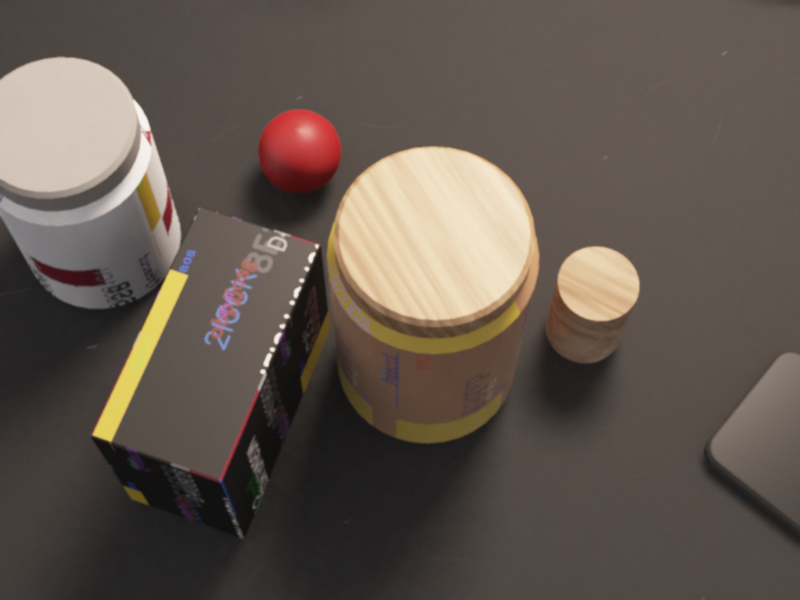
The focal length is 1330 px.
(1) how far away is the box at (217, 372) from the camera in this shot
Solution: Roughly 0.518 m
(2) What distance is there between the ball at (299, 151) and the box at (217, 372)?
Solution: Roughly 0.142 m
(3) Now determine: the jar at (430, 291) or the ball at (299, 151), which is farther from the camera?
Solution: The ball
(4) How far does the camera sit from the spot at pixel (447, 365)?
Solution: Roughly 0.508 m
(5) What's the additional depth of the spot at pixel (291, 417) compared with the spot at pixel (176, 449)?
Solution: Roughly 0.093 m
